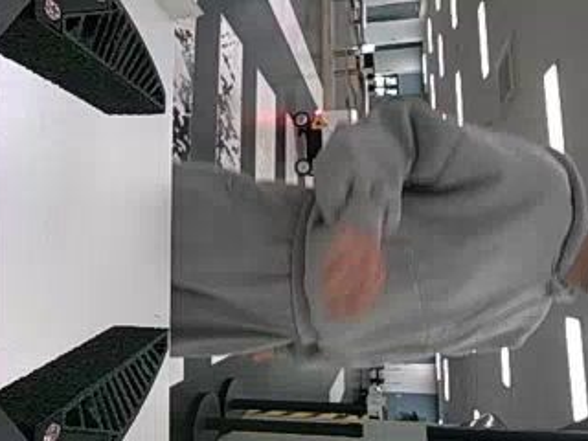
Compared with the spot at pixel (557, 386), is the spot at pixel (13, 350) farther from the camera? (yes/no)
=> No
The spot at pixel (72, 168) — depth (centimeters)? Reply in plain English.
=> 41.7 cm.
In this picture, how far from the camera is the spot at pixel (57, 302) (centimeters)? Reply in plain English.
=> It's roughly 39.3 cm from the lens.
